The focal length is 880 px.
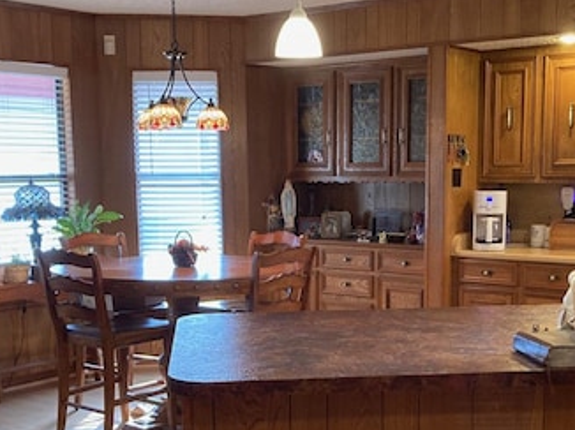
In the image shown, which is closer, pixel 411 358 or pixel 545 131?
pixel 411 358

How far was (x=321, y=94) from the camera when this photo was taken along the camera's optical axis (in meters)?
6.16

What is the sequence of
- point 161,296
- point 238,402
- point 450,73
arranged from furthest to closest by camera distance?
point 450,73
point 161,296
point 238,402

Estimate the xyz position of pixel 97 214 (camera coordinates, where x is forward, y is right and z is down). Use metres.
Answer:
(5.50, -1.16, 0.00)

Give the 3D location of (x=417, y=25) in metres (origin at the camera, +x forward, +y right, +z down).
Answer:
(5.30, 0.78, -1.13)

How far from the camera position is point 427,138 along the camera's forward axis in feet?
17.6

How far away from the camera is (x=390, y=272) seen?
565 centimetres

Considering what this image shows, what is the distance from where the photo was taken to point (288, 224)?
6172 mm

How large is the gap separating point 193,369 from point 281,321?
62 cm

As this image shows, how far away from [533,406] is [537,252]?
294cm

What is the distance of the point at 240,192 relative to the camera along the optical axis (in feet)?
19.9

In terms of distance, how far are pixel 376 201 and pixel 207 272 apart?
2212 millimetres

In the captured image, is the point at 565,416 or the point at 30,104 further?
the point at 30,104

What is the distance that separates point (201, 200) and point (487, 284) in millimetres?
2082

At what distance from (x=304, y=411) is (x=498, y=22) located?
337cm

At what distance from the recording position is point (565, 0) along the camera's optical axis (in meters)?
4.76

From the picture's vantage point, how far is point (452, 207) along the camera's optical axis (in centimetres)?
534

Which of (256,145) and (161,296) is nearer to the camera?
(161,296)

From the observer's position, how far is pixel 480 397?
2.32 metres

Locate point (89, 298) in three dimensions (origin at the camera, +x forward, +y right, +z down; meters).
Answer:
(4.29, -0.96, 0.41)

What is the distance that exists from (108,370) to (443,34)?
271 cm

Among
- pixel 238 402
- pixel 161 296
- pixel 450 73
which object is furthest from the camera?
pixel 450 73

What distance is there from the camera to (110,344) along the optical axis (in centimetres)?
418
